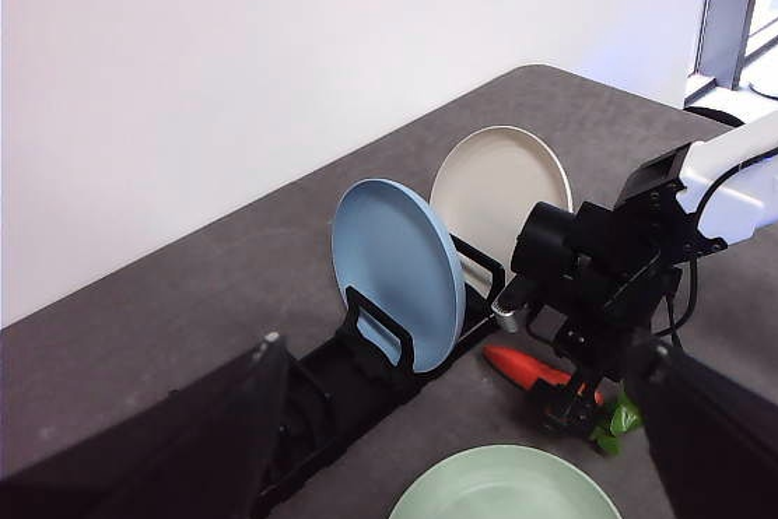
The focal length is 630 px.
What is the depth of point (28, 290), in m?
0.777
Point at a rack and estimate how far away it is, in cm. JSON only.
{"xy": [343, 385], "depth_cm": 66.0}
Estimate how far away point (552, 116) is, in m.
1.073
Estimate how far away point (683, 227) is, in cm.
46.2
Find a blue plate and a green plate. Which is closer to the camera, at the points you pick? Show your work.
Blue plate: at (393, 248), depth ≈ 65.9 cm
Green plate: at (496, 502), depth ≈ 54.5 cm
Compare the depths: 54.5 < 65.9
Answer: green plate
